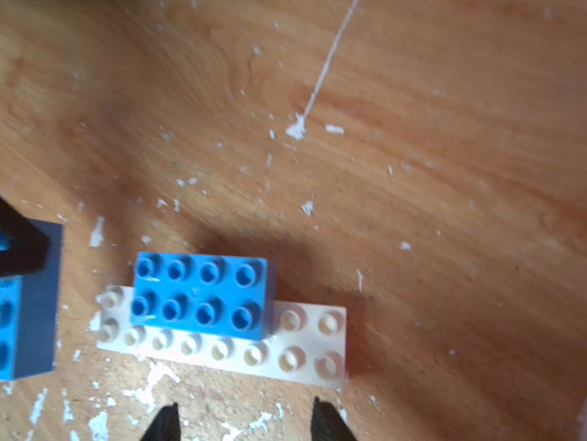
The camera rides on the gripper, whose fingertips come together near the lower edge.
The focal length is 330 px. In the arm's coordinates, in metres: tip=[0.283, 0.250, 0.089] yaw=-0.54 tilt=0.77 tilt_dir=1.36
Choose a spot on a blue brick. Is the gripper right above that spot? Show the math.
Blue brick: at (194, 292)
Going straight down, the gripper lands at: (296, 381)
Offset right in the picture: about -0.038 m
Offset up in the picture: about 0.039 m
Picture right, in the arm's axes = (cos(yaw), sin(yaw)) = (cos(-0.54), sin(-0.54)) = (0.858, -0.514)
Picture up, in the arm's axes = (-sin(yaw), cos(yaw)) = (0.514, 0.858)
Move = offset right * picture right + offset up * picture up = -0.038 * (0.858, -0.514) + 0.039 * (0.514, 0.858) = (-0.013, 0.053) m
Target = tip + move = (0.283, 0.250) + (-0.013, 0.053) = (0.270, 0.303) m
Length of the move = sqrt((-0.013)^2 + 0.053^2) = 0.055 m
Lined up (within 0.02 m)? 0.055 >= 0.02, so no
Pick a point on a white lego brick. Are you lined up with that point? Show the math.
White lego brick: at (300, 354)
Going straight down, the gripper lands at: (296, 381)
Offset right in the picture: about 0.007 m
Offset up in the picture: about 0.014 m
Picture right, in the arm's axes = (cos(yaw), sin(yaw)) = (cos(-0.54), sin(-0.54)) = (0.858, -0.514)
Picture up, in the arm's axes = (-sin(yaw), cos(yaw)) = (0.514, 0.858)
Move = offset right * picture right + offset up * picture up = 0.007 * (0.858, -0.514) + 0.014 * (0.514, 0.858) = (0.013, 0.008) m
Target = tip + move = (0.283, 0.250) + (0.013, 0.008) = (0.296, 0.258) m
Length of the move = sqrt(0.013^2 + 0.008^2) = 0.015 m
Lined up (within 0.02 m)? 0.015 < 0.02, so yes
